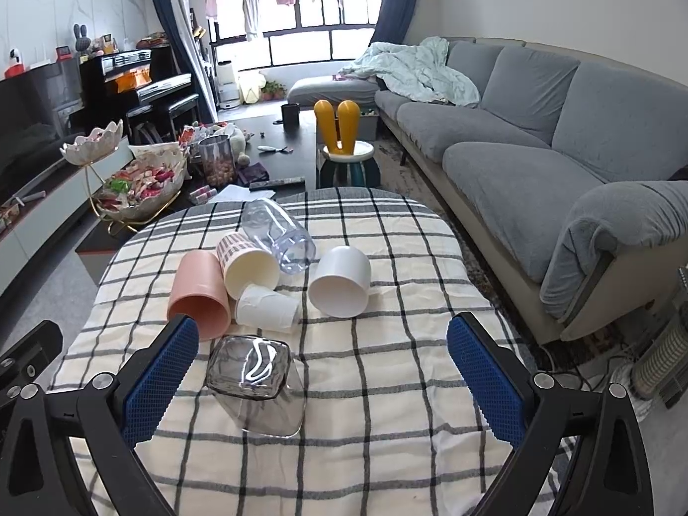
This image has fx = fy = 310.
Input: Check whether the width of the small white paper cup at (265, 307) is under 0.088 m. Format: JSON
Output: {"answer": true}
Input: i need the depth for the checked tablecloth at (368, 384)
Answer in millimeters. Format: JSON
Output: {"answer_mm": 274}
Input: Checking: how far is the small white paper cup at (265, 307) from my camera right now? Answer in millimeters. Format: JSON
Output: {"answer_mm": 319}
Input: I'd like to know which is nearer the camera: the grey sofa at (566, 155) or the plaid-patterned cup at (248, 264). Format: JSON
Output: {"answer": "plaid-patterned cup"}
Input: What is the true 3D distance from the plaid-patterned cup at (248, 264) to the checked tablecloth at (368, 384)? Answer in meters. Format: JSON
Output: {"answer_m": 0.19}
